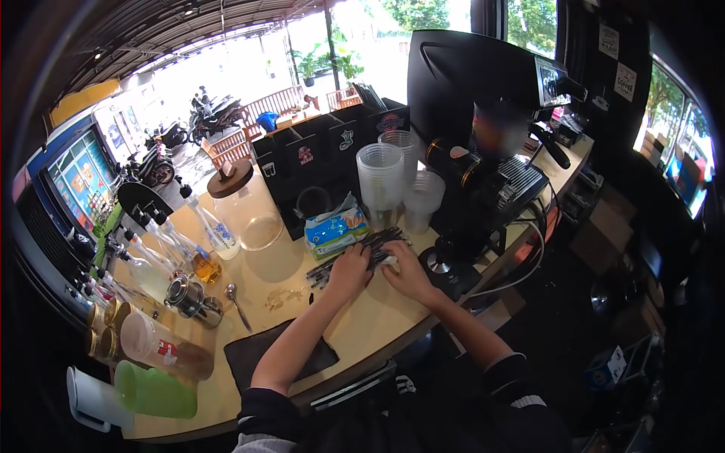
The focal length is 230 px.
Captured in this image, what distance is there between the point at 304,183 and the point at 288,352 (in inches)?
15.69

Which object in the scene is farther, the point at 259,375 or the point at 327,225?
the point at 327,225

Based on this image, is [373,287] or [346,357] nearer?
[346,357]

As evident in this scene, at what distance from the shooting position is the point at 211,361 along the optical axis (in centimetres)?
38.2

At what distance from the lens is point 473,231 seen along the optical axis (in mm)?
473

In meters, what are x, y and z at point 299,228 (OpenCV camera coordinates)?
(-0.176, -0.014, 0.589)

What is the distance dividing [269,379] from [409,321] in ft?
0.934

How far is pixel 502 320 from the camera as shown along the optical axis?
1046 mm

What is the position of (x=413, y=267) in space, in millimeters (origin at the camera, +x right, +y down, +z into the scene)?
(88, 64, 434)

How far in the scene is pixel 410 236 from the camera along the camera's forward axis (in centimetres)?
57.6

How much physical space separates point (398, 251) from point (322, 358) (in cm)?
25.9

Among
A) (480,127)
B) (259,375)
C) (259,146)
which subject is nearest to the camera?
(259,375)

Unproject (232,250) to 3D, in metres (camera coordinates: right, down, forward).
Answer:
(-0.372, 0.046, 0.564)

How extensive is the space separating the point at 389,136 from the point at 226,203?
0.520 m

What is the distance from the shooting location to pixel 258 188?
2.172ft

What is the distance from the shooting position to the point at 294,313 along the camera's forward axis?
1.543 feet

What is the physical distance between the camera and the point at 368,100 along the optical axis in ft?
1.759

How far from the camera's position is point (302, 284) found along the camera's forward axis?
515 mm

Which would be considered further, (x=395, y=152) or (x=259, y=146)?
(x=259, y=146)

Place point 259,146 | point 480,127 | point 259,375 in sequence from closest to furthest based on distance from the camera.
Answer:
point 259,375 < point 480,127 < point 259,146

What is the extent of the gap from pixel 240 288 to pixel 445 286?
49.3 cm

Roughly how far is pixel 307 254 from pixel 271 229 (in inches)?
5.81

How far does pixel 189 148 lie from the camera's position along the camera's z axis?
545.8 cm
